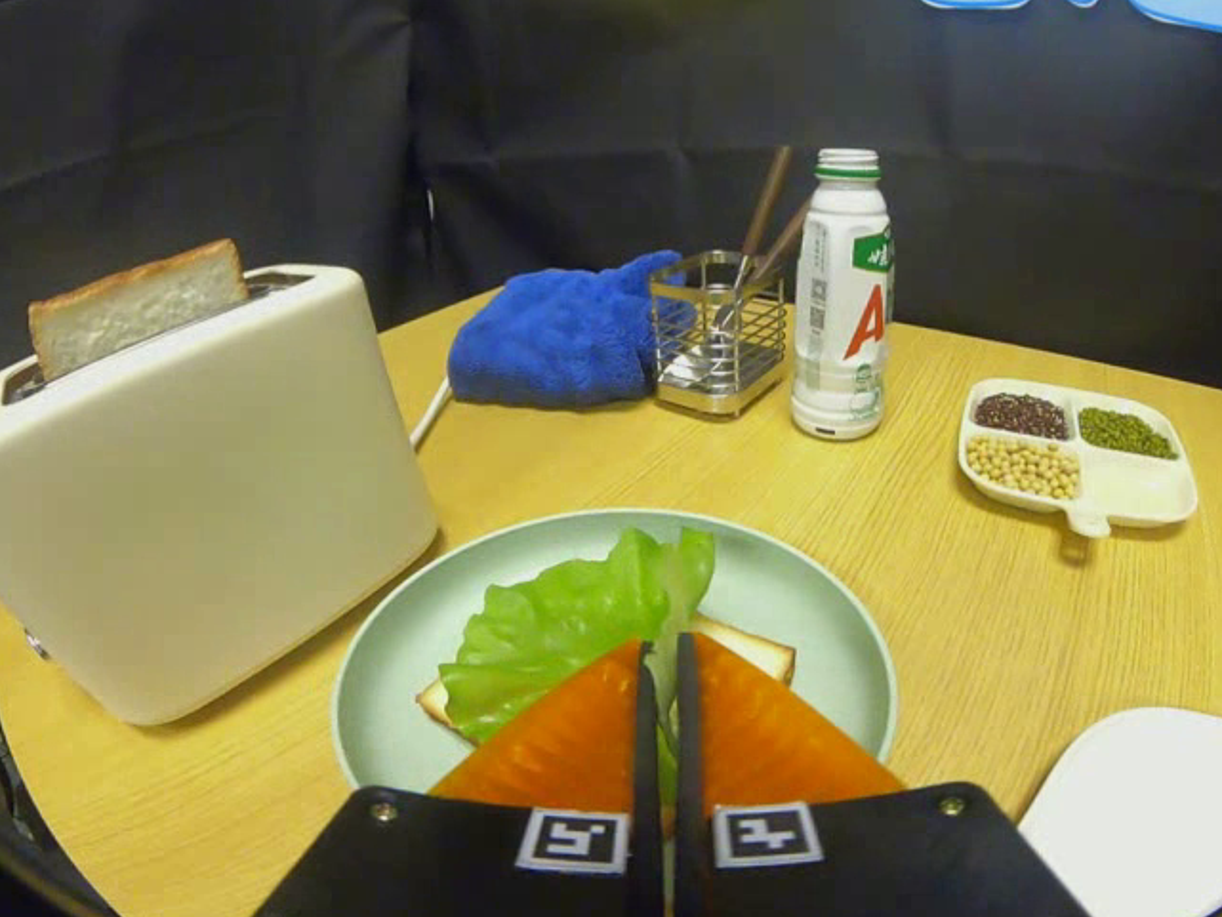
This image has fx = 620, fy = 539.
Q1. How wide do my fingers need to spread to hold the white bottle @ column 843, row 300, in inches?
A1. Close to 2.3 inches.

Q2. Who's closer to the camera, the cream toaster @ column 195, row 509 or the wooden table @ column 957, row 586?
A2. The cream toaster is nearer.

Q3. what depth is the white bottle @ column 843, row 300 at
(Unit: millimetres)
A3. 359 millimetres from the camera.

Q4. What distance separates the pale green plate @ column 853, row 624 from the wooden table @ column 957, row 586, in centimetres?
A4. That's roughly 8.4 centimetres.

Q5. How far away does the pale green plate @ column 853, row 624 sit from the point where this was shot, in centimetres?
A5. Its depth is about 21.9 centimetres.

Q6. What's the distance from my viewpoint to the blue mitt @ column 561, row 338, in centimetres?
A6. Looks like 45.3 centimetres.

